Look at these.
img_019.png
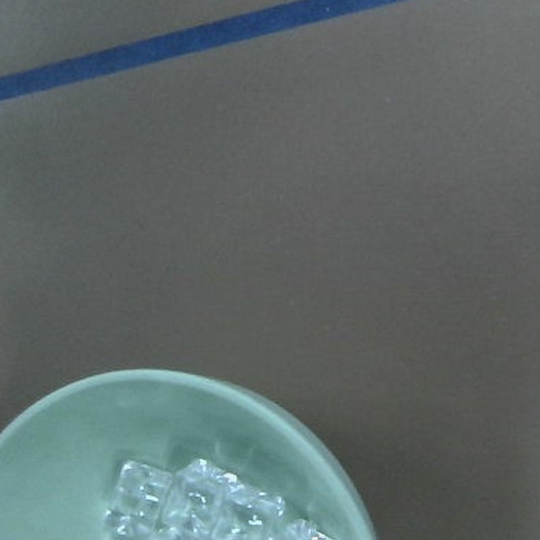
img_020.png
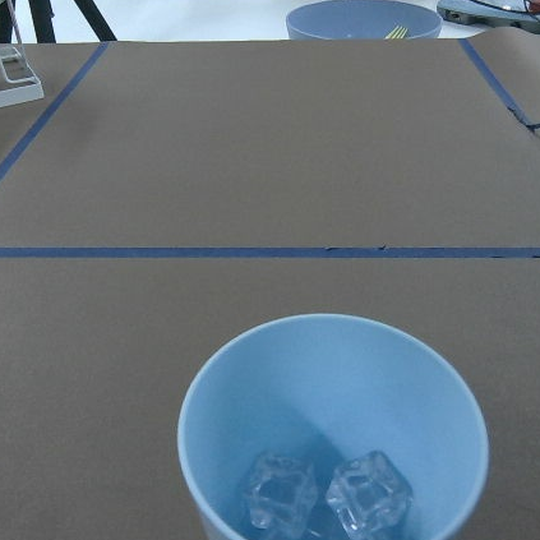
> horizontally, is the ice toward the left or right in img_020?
right
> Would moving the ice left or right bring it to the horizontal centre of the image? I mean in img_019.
right
